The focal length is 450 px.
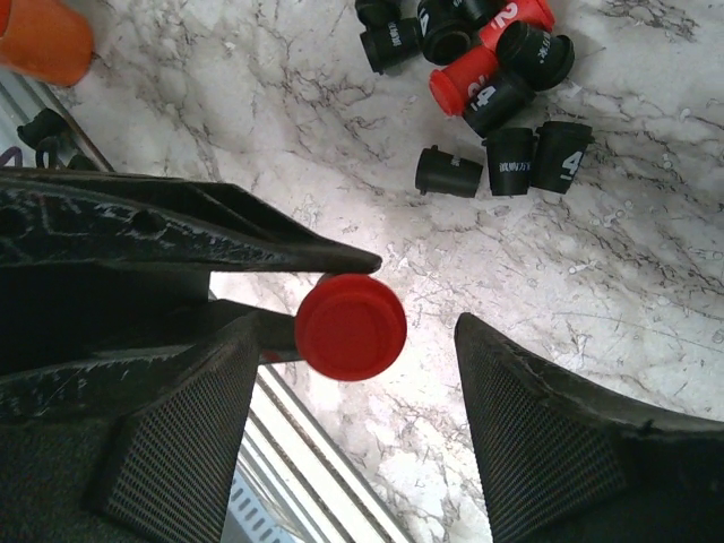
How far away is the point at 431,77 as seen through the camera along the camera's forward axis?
309 millimetres

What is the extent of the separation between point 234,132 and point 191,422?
14.37 inches

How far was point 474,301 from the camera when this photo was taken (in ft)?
1.07

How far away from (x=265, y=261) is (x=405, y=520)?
290 millimetres

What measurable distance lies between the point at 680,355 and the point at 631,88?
0.575 ft

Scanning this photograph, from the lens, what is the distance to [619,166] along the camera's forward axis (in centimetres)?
29.1

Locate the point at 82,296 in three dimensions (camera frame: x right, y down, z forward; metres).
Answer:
(-0.092, 0.007, 0.144)

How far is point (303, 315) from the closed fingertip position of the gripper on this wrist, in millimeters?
17

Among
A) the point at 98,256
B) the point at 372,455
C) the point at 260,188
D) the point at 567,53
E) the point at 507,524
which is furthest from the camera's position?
the point at 260,188

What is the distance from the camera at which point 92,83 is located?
479 millimetres

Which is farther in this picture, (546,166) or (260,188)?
(260,188)

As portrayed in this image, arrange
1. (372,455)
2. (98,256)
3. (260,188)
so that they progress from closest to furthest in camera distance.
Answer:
1. (98,256)
2. (372,455)
3. (260,188)

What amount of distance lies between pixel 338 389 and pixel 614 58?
1.029 ft

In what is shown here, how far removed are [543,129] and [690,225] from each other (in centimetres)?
11.0

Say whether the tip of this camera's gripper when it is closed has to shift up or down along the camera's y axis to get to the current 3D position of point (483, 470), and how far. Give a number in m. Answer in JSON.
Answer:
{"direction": "down", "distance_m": 0.032}

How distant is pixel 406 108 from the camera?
0.34 metres

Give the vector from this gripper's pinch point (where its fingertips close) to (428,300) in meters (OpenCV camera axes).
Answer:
(0.054, 0.002, 0.191)

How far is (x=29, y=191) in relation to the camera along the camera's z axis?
0.11 metres

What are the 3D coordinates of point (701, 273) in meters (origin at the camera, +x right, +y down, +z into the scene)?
(0.211, -0.001, 0.274)

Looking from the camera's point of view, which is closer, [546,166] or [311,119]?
[546,166]

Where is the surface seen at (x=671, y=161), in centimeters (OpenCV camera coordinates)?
(19.6, -7.2, 28.0)

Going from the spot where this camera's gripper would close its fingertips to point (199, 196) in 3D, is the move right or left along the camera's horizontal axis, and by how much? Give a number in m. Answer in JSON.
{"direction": "left", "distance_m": 0.057}

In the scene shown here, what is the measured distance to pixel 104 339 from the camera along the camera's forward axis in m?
0.15

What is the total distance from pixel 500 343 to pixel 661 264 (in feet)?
0.76

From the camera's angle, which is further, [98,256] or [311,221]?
[311,221]

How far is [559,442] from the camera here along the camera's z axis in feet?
0.23

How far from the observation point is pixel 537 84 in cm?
28.8
